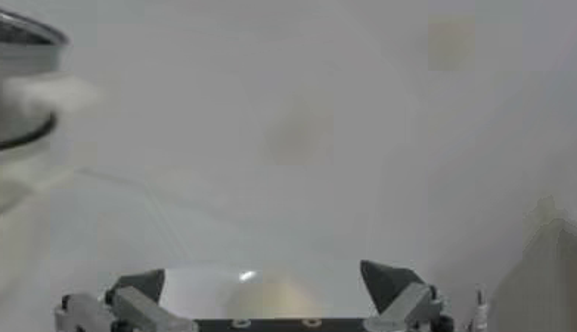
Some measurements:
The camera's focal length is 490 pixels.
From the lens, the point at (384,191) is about 0.68 meters away.
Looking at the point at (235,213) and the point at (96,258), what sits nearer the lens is the point at (96,258).
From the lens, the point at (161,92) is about 0.64 meters away.
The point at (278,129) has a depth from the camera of 0.66 meters.
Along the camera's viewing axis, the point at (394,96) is 0.65 meters out.
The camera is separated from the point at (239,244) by 0.69 meters.
